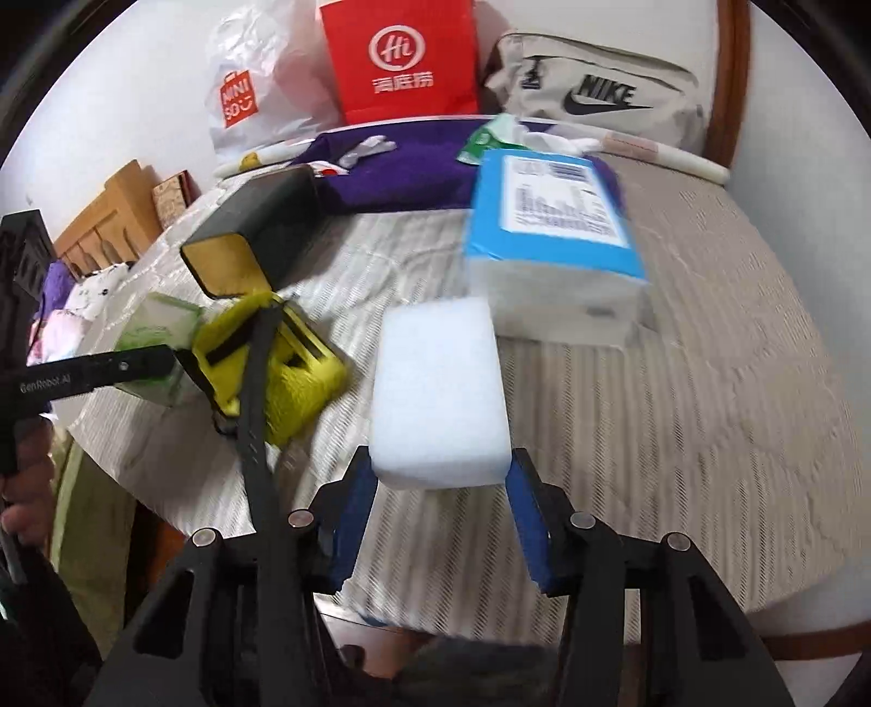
Width of the white sponge block near (441,392) please. Tell me briefly.
Answer:
Somewhere near 4.9 centimetres.
I need to know which is nearer the camera, the white sponge block near (441,392) or the blue tissue pack near (550,233). Tell me briefly.
Answer:
That would be the white sponge block.
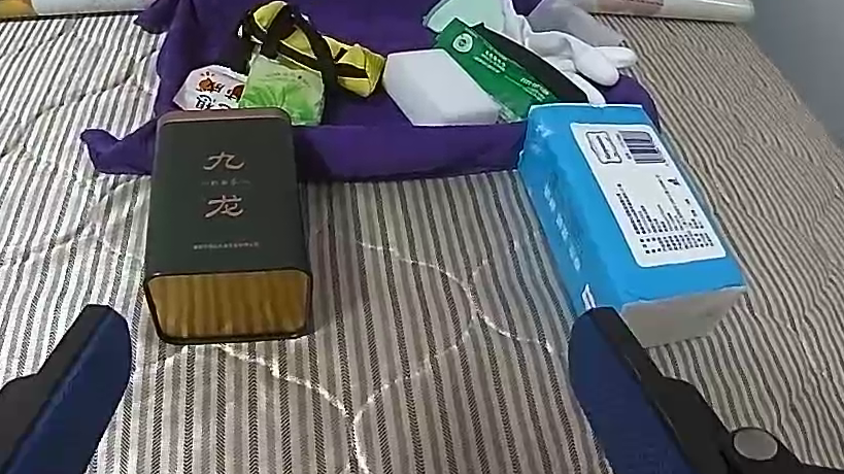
I need to know which is nearer the camera, the tissue pack near (628,222) or the white sponge near (444,88). Tell me briefly.
Answer:
That would be the tissue pack.
